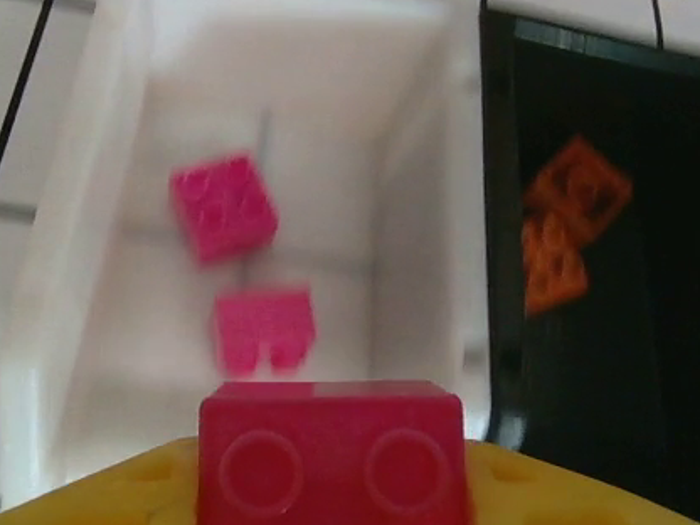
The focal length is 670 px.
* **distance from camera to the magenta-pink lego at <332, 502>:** 3.0 in
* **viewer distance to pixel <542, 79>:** 9.7 in
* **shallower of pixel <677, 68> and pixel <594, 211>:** pixel <677, 68>
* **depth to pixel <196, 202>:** 9.2 in
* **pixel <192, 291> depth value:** 9.6 in
